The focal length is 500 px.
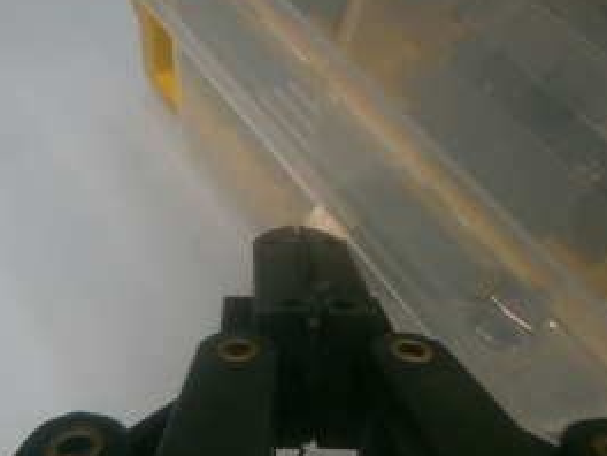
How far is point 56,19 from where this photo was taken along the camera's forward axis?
344mm

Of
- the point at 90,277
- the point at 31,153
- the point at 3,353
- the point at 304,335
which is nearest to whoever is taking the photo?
the point at 304,335

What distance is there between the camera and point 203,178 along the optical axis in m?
0.30

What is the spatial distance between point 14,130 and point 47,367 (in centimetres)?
15.3

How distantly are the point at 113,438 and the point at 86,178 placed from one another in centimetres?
25.5

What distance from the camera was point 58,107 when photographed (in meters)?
0.31

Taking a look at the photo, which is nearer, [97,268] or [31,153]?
[97,268]

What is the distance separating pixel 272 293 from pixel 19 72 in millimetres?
312

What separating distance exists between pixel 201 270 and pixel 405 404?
214 mm

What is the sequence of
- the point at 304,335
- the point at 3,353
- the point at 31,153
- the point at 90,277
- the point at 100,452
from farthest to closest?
the point at 31,153 → the point at 90,277 → the point at 3,353 → the point at 304,335 → the point at 100,452

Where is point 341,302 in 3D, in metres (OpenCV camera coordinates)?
(0.006, 0.013, 0.087)

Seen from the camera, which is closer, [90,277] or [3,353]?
[3,353]

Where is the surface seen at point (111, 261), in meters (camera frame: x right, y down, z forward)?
(-0.104, 0.018, 0.260)

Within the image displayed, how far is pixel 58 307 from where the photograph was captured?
0.24 metres

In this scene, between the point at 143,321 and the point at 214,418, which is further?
the point at 143,321

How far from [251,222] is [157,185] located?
0.06 metres

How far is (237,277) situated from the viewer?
0.27 metres

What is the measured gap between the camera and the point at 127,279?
0.26m

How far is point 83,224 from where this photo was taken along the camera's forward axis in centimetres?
26.8

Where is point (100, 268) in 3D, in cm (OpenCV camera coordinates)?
(-10.9, 2.2, 25.7)

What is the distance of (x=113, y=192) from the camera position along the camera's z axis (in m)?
0.28

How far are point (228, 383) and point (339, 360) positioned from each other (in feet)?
0.08

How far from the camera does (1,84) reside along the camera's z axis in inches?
12.07
